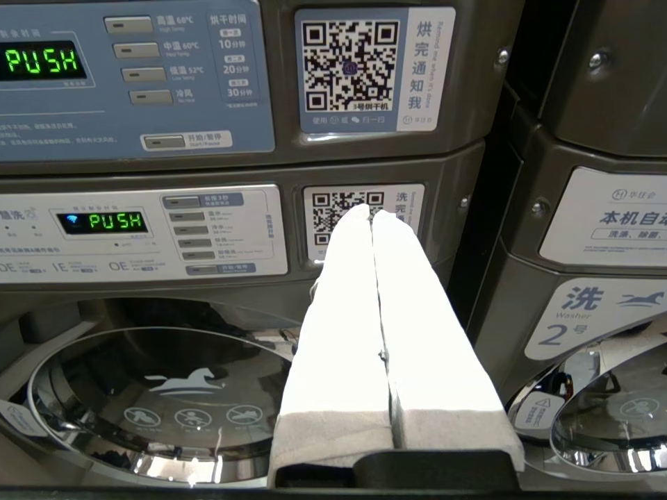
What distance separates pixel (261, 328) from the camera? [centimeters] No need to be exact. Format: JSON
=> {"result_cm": 51}
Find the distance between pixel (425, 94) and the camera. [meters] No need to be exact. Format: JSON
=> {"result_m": 0.32}
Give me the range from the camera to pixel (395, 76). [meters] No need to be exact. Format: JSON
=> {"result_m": 0.31}
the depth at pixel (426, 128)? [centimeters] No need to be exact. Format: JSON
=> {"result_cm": 33}
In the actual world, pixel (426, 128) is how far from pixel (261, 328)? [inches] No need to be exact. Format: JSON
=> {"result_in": 11}
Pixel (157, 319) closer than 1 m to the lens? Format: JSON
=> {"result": true}
